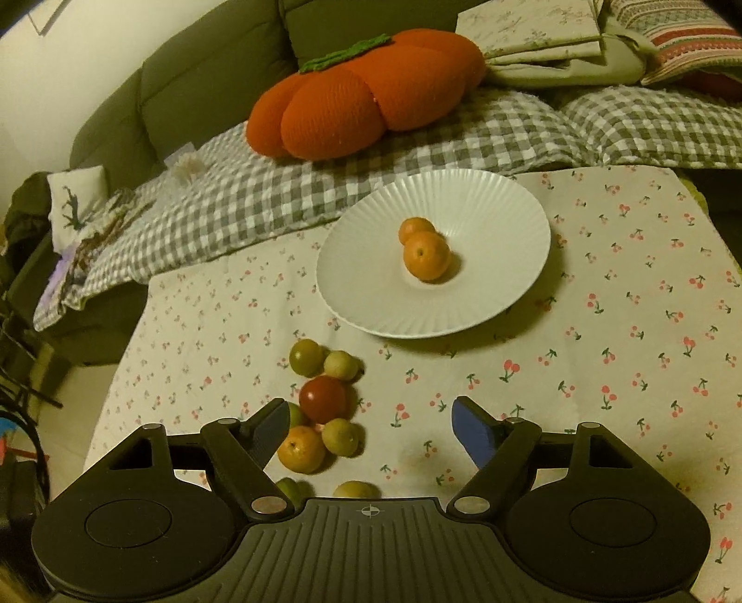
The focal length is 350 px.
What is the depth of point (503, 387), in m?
0.231
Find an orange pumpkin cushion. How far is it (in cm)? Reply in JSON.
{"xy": [362, 102], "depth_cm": 33.4}
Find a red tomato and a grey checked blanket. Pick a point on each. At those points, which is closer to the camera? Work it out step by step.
Red tomato: pixel (323, 397), depth ≈ 25.4 cm
Grey checked blanket: pixel (324, 185), depth ≈ 41.2 cm
Compare the depths: 25.4 < 41.2
Answer: red tomato
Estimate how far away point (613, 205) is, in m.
0.278
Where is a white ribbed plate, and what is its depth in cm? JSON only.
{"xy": [501, 259], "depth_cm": 27.9}
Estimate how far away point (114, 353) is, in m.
0.919
